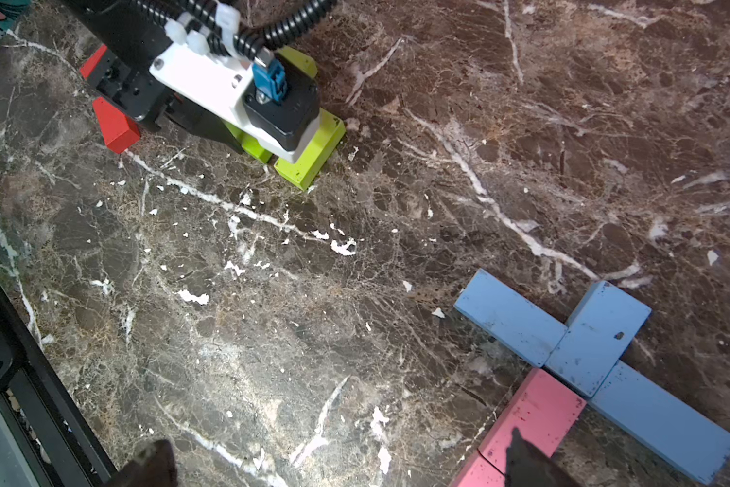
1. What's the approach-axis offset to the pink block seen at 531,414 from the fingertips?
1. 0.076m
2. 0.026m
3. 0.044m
1
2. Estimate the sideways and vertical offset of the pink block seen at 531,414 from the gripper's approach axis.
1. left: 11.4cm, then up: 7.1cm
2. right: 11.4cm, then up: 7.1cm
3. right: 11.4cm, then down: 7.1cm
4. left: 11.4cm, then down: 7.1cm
3
